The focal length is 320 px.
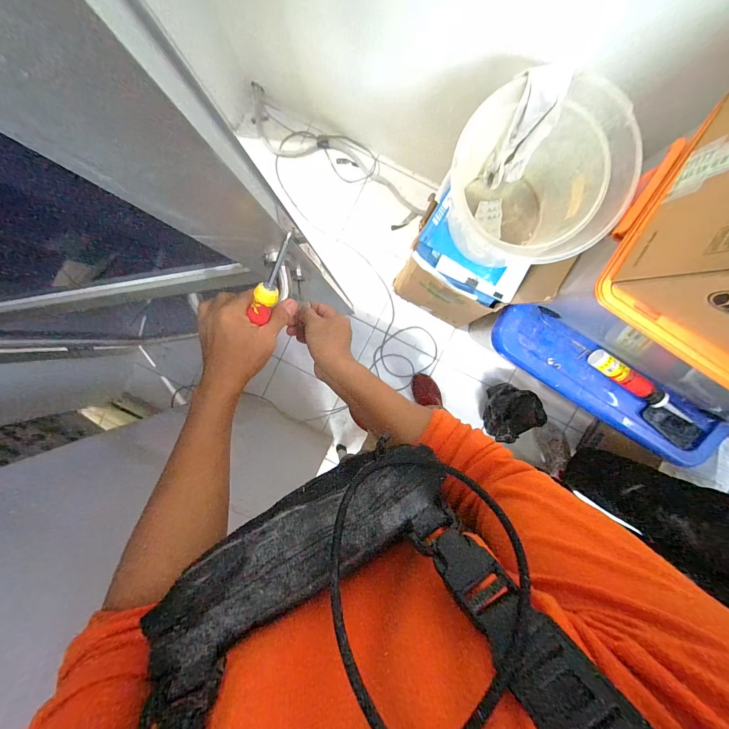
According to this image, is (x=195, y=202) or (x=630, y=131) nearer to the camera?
(x=195, y=202)

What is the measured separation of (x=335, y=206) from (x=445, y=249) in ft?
2.170

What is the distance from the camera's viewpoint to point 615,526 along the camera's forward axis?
9.71 inches

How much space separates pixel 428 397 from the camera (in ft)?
4.353

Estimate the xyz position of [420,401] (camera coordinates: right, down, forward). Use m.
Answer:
(0.232, 0.153, 1.332)

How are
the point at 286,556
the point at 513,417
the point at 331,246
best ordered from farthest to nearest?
the point at 331,246, the point at 513,417, the point at 286,556

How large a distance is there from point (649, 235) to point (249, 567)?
0.669m

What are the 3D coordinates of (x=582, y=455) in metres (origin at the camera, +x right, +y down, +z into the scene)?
(0.794, 0.330, 1.164)

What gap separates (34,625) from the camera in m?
0.582

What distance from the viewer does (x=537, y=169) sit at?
2.334ft

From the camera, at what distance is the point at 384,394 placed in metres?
0.401

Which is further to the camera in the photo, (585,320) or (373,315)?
(373,315)

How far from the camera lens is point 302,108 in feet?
3.971

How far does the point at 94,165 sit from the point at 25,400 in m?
1.338

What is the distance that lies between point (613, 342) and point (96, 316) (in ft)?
5.448

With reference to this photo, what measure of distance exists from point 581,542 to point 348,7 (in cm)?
142.3

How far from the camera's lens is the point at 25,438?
993 mm

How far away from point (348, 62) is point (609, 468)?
159.8 cm

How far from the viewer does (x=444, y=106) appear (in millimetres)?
1011

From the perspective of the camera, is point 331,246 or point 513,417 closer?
point 513,417

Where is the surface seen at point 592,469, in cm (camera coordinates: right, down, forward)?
(79.3, 36.6, 111.5)

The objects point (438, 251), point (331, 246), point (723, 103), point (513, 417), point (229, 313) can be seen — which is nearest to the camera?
point (229, 313)

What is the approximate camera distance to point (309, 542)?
0.752 feet
